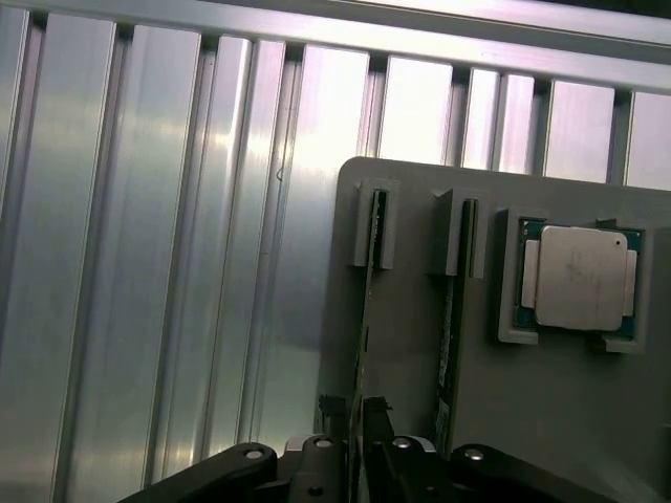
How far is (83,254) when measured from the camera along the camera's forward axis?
185 mm

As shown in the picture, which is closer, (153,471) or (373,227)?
(373,227)

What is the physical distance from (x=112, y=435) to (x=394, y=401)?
127mm

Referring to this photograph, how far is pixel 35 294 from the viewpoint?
0.184 meters

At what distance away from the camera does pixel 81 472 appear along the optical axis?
183 millimetres

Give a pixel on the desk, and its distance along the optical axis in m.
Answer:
(158, 263), 0.186 m

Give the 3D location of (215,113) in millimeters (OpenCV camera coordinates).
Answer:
(-55, -66, 190)

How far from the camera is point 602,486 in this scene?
0.184 m

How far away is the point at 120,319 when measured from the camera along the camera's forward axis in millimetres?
185

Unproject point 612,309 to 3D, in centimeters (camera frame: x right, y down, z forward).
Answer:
(11.8, 2.3, 17.3)

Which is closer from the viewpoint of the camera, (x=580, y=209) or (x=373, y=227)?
(x=373, y=227)

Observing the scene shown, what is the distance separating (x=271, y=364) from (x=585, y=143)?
0.593 ft

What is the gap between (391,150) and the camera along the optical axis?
0.192 meters

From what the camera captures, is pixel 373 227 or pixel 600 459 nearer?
pixel 373 227

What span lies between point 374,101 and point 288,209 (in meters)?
0.066

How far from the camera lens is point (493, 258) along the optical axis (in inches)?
7.25

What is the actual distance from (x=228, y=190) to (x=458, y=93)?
11.9cm

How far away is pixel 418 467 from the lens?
0.304 ft
